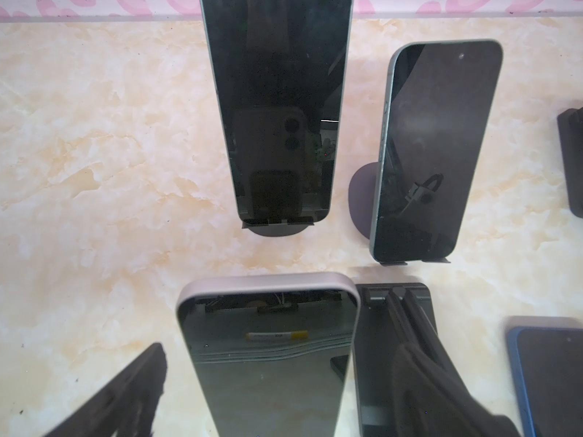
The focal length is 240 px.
> Which sits closer to the camera, pixel (500, 390) or the phone at (272, 382), in this frame?
the phone at (272, 382)
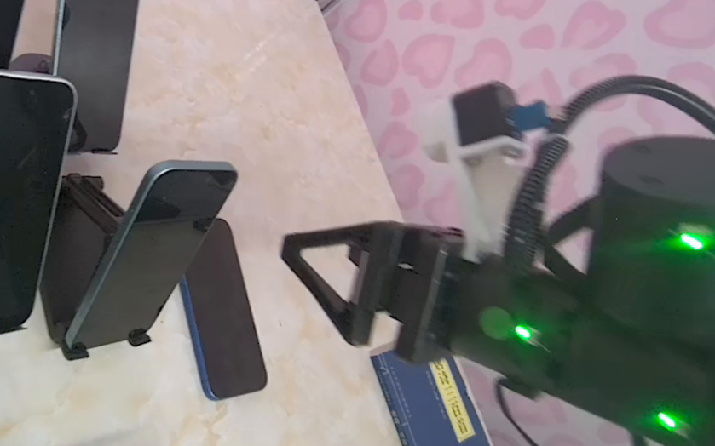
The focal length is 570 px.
> Which sits closer to the camera, pixel (136, 317) or the phone at (224, 317), in this frame?
pixel (136, 317)
